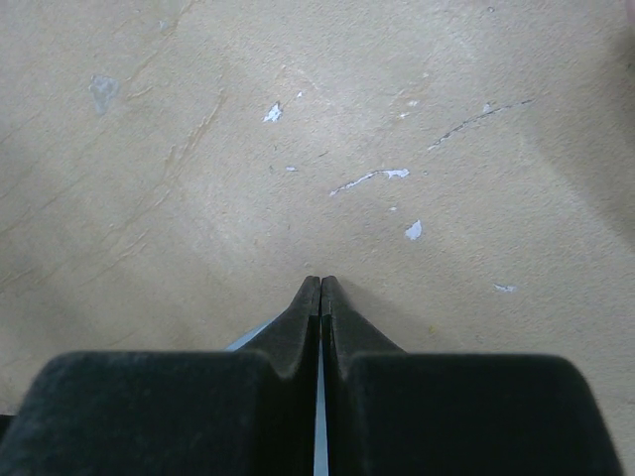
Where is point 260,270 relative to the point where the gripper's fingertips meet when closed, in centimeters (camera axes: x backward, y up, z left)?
(-1.2, 0.5, 2.5)

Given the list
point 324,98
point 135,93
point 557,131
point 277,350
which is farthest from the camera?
point 135,93

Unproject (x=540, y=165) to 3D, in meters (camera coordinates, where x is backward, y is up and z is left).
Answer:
(-0.129, 0.026, -0.072)

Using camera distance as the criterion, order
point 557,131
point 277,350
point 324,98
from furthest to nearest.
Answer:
1. point 324,98
2. point 557,131
3. point 277,350

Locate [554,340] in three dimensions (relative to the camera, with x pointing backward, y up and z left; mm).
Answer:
(-132, -33, -79)

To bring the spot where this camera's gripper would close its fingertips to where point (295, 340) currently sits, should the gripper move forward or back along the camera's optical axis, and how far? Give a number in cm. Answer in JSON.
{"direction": "back", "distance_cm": 6.5}

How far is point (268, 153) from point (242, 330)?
75 millimetres

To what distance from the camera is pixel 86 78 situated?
178 mm

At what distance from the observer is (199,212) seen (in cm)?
16.7

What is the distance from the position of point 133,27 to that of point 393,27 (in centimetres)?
11.4

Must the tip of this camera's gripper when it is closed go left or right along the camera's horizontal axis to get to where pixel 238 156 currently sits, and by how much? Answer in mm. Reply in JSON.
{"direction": "left", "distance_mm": 34}

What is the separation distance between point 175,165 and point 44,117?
0.258ft

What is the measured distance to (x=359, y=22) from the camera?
141mm

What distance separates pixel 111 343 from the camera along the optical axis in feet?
0.61

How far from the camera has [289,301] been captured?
0.16 metres

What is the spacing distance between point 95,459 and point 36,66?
0.22 m

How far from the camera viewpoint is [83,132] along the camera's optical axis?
18.1 centimetres

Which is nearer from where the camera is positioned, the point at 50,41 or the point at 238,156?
the point at 238,156

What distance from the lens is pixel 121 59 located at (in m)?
0.17

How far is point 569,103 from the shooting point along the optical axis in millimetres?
125

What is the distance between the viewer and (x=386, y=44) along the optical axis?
13.9 cm

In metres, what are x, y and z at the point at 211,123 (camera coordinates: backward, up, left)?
(-0.162, 0.050, 0.047)

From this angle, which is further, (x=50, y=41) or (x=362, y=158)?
(x=50, y=41)

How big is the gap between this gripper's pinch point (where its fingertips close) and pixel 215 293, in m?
0.05

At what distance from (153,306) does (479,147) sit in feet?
0.50

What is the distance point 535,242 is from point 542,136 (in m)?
0.04
